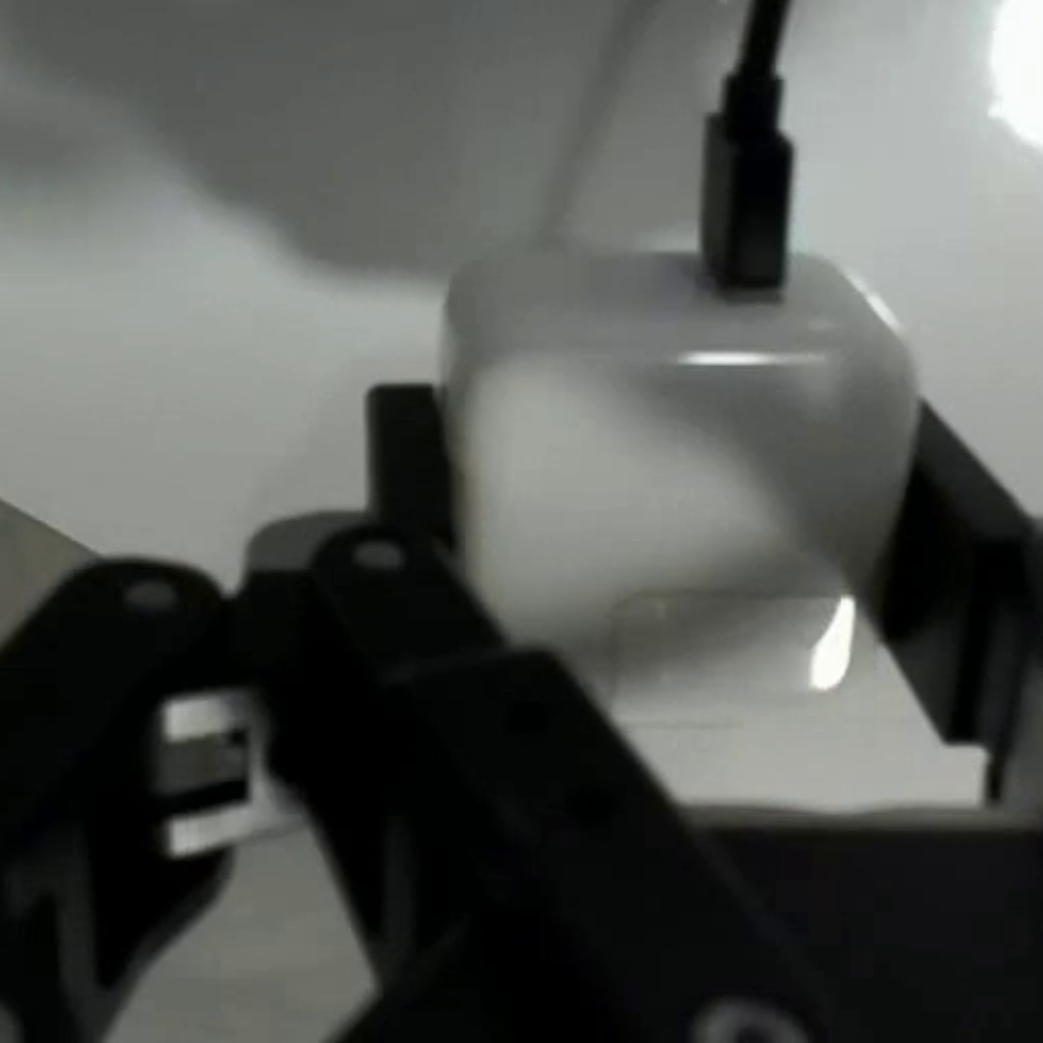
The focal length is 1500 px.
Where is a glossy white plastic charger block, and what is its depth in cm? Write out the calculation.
Location: (678, 423)
Edge pixels: (460, 527), (890, 527)
Size in the image = 890 − 460 = 430 px
Physical size ≈ 4.1 cm
Depth = focal length × physical size / size in the image = 1500 × 4.1 / 430 = 14.3 cm
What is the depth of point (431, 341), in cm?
21.3
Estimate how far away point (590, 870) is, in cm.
8.2
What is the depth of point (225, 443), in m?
0.23
